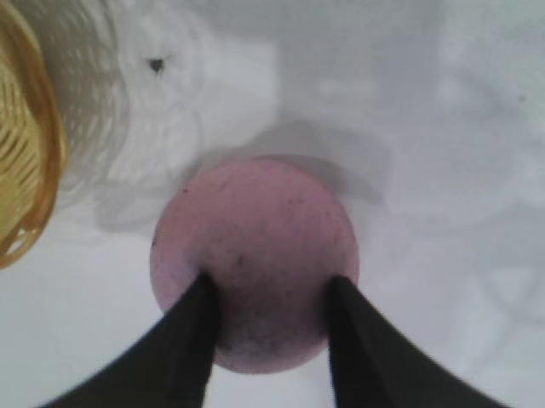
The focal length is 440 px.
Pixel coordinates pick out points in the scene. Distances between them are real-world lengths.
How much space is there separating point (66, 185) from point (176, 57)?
7.0 centimetres

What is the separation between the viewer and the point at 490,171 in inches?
5.88

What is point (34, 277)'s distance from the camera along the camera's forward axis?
196mm

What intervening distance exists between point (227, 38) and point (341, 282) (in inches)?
3.43

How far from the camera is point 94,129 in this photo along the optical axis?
0.542 feet

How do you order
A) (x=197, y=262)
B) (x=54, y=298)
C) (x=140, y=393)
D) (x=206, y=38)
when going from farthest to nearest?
1. (x=54, y=298)
2. (x=206, y=38)
3. (x=197, y=262)
4. (x=140, y=393)

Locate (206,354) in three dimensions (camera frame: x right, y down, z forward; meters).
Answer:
(-0.017, 0.039, 0.105)

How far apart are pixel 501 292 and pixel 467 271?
0.60 inches

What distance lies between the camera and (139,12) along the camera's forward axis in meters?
0.14

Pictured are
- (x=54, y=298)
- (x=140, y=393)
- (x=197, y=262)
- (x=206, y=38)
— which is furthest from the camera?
(x=54, y=298)

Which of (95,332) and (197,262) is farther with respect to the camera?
(95,332)

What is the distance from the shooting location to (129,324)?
19.8 cm

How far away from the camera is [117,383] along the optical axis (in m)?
0.07

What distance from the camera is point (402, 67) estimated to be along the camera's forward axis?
0.14m

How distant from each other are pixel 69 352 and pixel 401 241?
16.3 cm

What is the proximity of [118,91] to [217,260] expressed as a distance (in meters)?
0.08

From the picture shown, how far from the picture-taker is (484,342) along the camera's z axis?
174 millimetres

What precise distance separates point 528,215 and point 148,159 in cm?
13.8

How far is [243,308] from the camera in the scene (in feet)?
0.38

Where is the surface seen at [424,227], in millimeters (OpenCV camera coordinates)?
(55, 12, 161)

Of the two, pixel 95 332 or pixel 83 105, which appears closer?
pixel 83 105

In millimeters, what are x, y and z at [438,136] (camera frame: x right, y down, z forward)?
(55, -20, 148)

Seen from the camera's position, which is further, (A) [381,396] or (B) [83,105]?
(B) [83,105]
